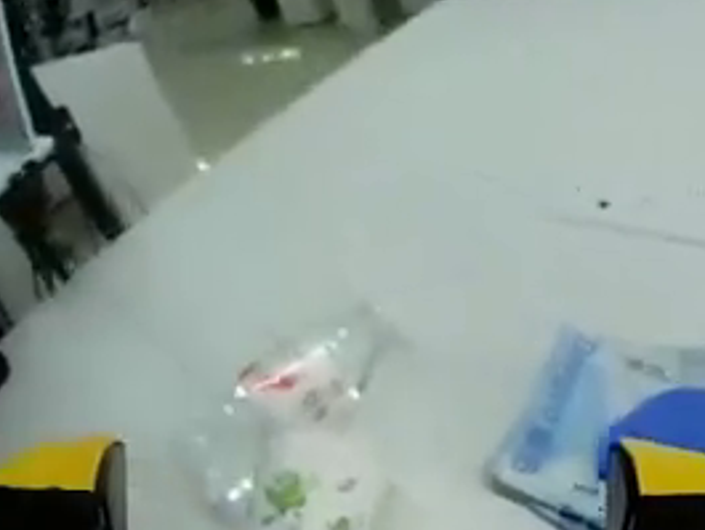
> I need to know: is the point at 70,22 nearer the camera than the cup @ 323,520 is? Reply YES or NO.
NO.
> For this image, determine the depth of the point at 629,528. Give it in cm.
Approx. 7.6 cm.
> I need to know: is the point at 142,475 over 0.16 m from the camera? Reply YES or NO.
YES.
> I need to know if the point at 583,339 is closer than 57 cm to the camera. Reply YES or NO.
YES.
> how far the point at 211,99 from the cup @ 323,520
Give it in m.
Approx. 3.577 m.
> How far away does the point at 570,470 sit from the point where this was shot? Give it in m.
Approx. 0.265 m.
